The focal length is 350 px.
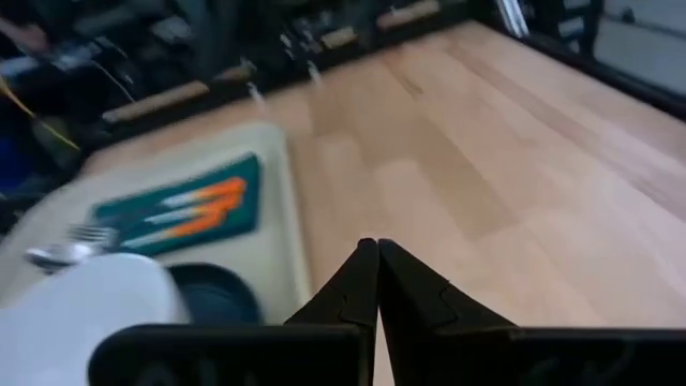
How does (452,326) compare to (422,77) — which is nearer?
(452,326)

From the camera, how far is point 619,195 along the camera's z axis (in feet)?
0.88

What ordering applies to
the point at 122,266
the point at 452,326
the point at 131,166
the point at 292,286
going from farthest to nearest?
the point at 131,166
the point at 292,286
the point at 122,266
the point at 452,326

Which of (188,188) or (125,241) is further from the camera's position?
(188,188)

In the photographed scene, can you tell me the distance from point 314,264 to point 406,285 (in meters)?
0.23

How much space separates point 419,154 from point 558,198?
138mm

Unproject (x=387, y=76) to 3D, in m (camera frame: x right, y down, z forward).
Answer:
(0.063, -0.182, 0.523)

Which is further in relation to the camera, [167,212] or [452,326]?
[167,212]

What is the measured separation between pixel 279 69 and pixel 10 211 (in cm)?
44.5

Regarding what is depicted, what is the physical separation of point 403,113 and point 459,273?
0.24 metres

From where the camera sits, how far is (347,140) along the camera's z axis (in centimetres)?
42.4

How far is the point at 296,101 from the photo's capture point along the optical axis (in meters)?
0.54

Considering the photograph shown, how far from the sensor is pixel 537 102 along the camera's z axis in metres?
0.38

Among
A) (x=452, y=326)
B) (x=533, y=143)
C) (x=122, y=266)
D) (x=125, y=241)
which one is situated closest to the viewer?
(x=452, y=326)

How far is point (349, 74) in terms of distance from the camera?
0.57 meters

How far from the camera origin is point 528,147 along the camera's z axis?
33.4 cm

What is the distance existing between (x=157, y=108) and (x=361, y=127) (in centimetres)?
43.8

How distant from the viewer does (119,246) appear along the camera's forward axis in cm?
37.2

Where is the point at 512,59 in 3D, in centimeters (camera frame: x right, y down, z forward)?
(22.6, -18.6, 46.5)

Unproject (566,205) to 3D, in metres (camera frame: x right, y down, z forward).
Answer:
(0.177, 0.007, 0.275)

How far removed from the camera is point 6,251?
394 millimetres

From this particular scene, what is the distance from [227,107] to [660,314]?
1.968 feet

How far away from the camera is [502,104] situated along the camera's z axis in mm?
396
